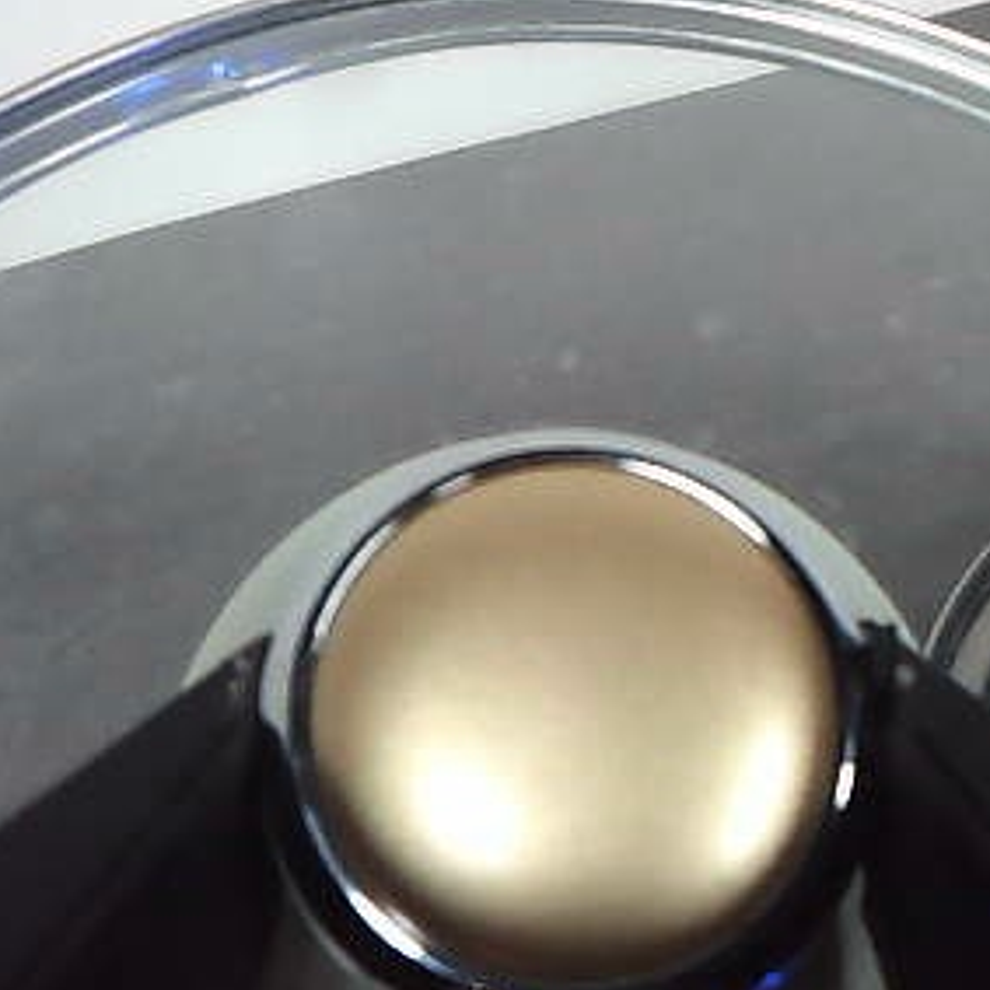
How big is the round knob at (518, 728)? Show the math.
Real span ~ 3.5 cm
Opposite edges: (311, 756), (835, 686)
Span in the image = sqrt((835 - 311)**2 + (756 - 686)**2) = 529 px
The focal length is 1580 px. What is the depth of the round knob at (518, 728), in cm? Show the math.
Distance from the camera = focal length * real span / span in the image = 1580 * 3.5 / 529 = 10.5 cm
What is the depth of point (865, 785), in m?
0.12
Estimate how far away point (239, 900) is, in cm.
10.8
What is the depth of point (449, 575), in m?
0.11
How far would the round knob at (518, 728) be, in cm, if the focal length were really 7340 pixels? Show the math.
Distance from the camera = focal length * real span / span in the image = 7340 * 3.5 / 529 = 48.6 cm
